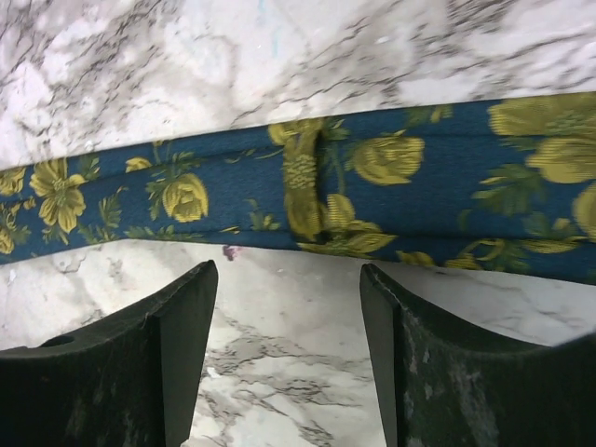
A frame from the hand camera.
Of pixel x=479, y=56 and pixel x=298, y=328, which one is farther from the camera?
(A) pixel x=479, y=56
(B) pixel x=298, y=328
B
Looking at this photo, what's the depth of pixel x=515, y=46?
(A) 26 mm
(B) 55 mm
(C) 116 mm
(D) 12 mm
C
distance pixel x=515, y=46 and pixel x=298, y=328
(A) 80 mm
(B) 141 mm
B
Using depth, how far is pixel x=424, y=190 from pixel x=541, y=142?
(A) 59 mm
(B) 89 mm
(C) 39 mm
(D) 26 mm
C
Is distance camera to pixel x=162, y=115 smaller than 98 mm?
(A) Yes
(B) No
B
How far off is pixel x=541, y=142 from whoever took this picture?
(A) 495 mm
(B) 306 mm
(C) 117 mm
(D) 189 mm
C
